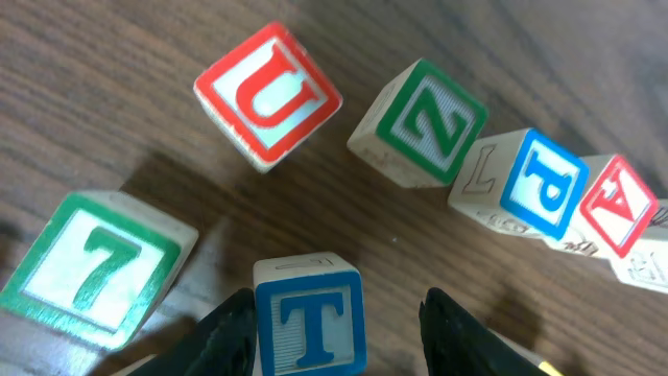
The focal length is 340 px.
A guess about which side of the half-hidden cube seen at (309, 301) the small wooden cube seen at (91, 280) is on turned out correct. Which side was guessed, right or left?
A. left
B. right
A
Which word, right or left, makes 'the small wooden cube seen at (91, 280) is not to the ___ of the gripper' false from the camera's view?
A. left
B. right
A
